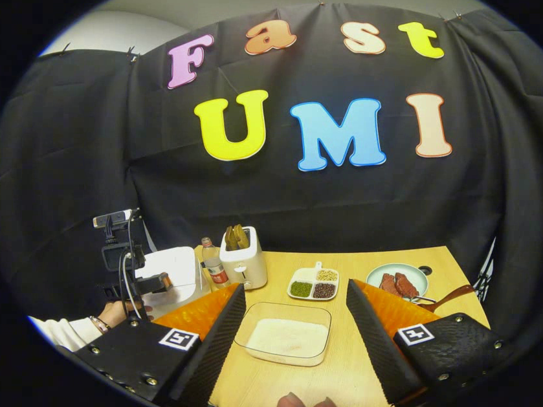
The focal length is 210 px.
How far off is point <349, 110> from whoever took this picture?
=> 67.2 centimetres
depth of point <406, 125>
=> 62.4 centimetres
Which of point <440, 294> and point <162, 178> is at the greater distance from the camera?
=> point <162, 178>
Estimate the distance from the camera to point <334, 198>.
=> 79.8 centimetres
What is the distance between the camera and point <398, 123>?
=> 63.1 centimetres
Need depth of point <240, 140> from the camera.
=> 80.9 centimetres
